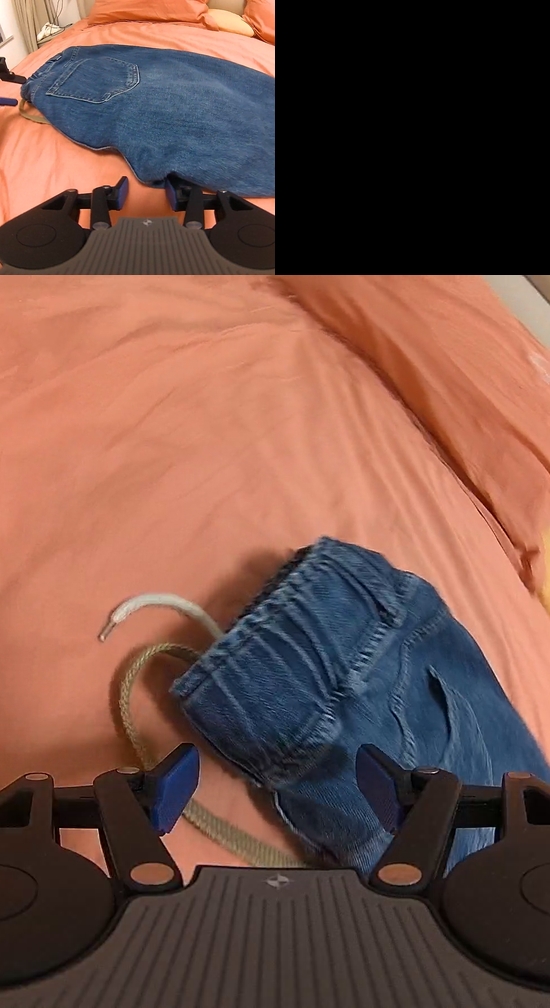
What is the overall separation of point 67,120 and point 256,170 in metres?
0.210

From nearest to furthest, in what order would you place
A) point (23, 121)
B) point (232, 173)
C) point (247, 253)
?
point (247, 253), point (232, 173), point (23, 121)

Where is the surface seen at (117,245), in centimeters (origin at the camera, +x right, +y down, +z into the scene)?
(-0.8, 3.7, 4.4)

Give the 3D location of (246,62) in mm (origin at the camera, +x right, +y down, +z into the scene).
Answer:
(256, -183, 280)

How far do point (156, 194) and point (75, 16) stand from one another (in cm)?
153.7

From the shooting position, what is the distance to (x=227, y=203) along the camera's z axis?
65mm

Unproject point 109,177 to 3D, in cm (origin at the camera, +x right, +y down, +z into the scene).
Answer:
(-2.9, 4.0, 15.6)

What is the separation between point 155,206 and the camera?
0.129 metres

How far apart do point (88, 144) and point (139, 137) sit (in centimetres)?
6.0

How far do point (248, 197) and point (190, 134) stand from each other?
8.3cm

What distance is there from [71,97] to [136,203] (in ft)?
0.499

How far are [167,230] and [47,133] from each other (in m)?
0.221

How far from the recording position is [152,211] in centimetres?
12.6

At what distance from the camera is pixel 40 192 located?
6.33 inches

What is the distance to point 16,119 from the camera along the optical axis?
251 mm

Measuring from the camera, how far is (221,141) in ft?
0.404

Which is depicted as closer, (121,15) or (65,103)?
(65,103)

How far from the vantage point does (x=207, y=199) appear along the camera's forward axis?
81 mm

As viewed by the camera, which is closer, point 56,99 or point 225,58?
point 56,99

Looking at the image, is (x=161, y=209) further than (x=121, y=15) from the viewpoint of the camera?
No

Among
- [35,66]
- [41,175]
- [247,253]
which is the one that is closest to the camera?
[247,253]

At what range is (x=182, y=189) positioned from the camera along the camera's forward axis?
3.71 inches

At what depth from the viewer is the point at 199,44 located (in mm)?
352
